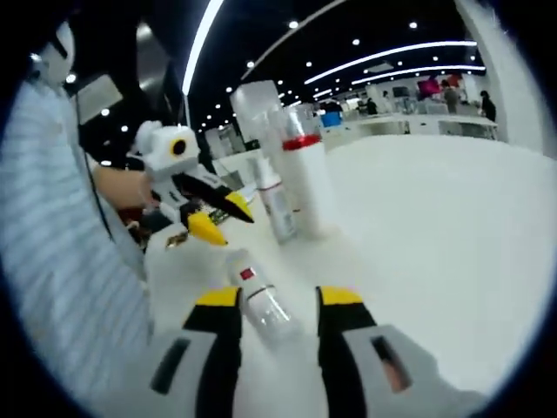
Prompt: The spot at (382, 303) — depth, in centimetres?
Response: ~13.4 cm.

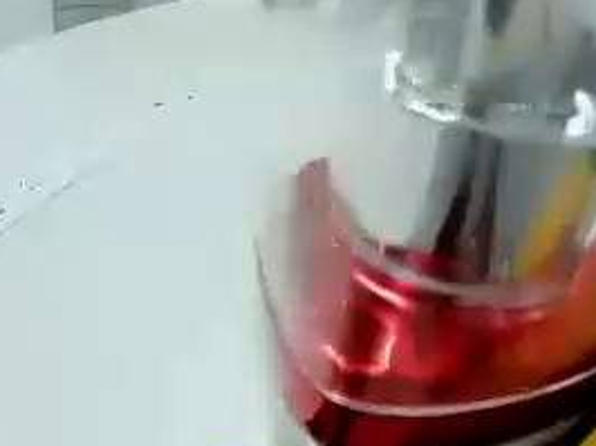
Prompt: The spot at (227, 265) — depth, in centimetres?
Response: ~25.2 cm.

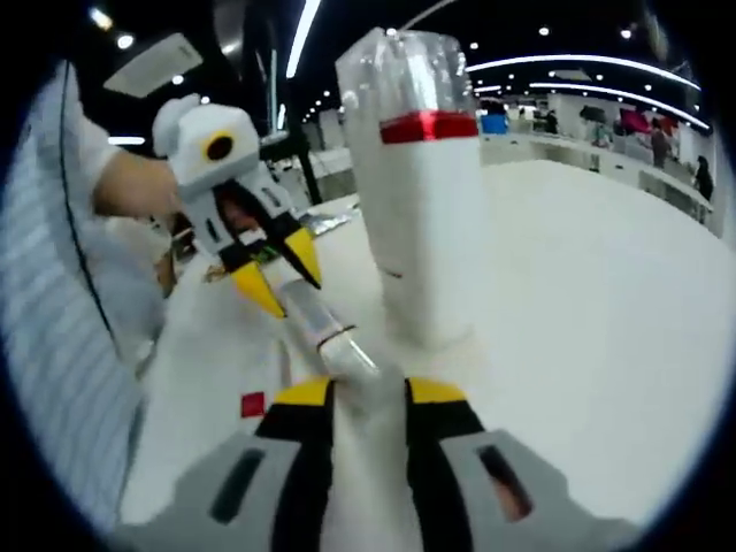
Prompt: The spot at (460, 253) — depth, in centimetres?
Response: ~10.7 cm.

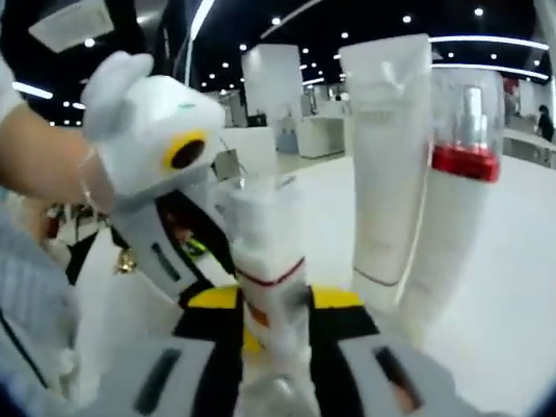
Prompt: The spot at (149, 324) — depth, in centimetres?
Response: ~15.8 cm.

